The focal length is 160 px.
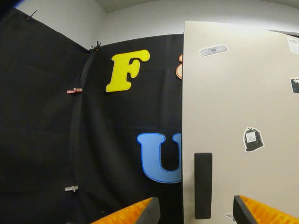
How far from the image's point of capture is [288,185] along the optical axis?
0.174 meters

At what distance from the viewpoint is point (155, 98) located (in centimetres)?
70.6

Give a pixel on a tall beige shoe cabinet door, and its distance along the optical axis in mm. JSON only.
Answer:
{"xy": [257, 109], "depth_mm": 225}

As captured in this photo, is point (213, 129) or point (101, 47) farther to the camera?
point (101, 47)

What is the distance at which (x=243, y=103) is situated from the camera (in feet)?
0.774

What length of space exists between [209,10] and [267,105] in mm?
1009

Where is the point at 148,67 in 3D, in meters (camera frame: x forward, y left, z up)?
(0.762, 0.015, 0.245)

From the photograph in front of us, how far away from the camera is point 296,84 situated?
20.4 centimetres

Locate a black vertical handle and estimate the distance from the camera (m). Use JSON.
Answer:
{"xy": [203, 185], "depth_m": 0.222}

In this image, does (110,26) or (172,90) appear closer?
(172,90)

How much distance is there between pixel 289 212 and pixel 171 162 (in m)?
0.483

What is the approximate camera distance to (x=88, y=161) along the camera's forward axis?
2.372 feet

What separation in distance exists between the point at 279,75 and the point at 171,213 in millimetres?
696

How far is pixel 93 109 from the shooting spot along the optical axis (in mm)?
776

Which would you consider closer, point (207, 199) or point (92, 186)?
point (207, 199)

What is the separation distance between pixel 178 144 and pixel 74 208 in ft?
2.306

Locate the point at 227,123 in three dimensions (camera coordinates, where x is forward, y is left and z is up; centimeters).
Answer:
(23.8, -12.6, -2.0)

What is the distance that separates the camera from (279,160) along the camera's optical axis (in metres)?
0.192

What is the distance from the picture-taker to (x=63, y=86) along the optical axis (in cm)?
79.8
